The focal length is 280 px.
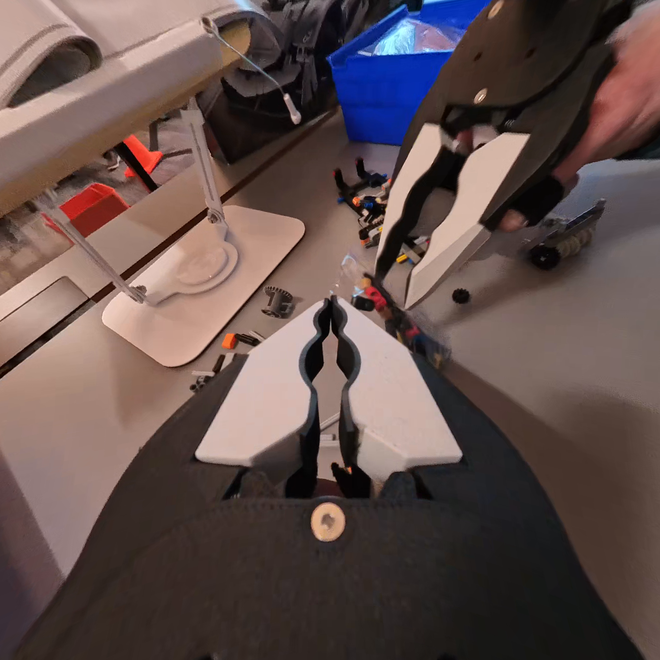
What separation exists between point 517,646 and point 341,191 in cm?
38.7

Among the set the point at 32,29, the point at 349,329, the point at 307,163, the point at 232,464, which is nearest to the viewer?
the point at 232,464

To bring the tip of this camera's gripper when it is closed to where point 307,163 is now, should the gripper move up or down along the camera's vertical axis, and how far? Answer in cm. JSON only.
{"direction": "up", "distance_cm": 24.6}

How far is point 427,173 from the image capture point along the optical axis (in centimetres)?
16.8

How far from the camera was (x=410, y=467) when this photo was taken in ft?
0.204

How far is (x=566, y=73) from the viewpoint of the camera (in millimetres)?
115

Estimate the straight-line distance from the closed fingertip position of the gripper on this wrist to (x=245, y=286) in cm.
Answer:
17.7

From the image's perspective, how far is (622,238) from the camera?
0.241 m

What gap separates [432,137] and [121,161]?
12.794 feet

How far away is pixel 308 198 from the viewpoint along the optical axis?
14.86 inches

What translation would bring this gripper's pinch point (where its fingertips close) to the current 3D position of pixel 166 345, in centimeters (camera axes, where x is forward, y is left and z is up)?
(12.4, 16.3, -3.1)

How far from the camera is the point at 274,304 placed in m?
0.256

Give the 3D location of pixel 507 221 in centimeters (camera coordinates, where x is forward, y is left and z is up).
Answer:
(15.8, -10.2, 6.2)

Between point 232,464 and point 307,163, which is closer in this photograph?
point 232,464

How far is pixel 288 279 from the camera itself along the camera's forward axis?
0.299m

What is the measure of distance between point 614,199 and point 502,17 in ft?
0.758

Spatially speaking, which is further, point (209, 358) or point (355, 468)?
point (209, 358)

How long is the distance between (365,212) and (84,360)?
34.6 centimetres

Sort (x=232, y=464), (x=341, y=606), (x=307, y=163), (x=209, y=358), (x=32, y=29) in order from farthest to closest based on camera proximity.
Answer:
1. (x=307, y=163)
2. (x=209, y=358)
3. (x=32, y=29)
4. (x=232, y=464)
5. (x=341, y=606)

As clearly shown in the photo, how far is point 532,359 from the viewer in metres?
0.201

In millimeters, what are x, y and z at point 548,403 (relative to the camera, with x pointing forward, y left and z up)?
(183, -145, -48)

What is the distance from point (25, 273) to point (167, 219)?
8.274 feet

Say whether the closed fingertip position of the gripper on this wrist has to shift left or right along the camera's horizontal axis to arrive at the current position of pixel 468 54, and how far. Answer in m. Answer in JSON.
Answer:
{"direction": "right", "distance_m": 0.074}

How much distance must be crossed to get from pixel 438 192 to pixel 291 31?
0.456 m

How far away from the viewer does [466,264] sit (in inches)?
10.23

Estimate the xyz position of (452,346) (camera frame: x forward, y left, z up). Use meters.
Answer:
(0.219, -0.097, -0.013)

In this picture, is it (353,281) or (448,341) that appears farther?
(448,341)
